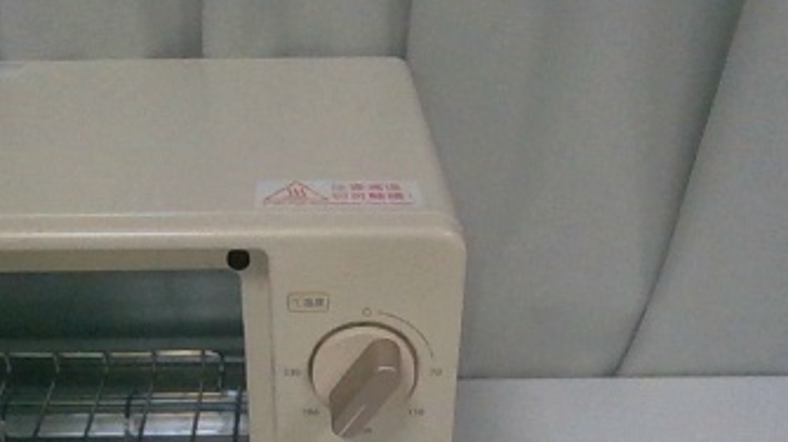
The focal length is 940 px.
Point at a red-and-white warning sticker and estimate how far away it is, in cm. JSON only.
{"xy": [306, 191], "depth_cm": 31.5}
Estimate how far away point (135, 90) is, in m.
0.417
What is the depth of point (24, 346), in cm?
51.6
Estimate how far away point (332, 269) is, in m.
0.296
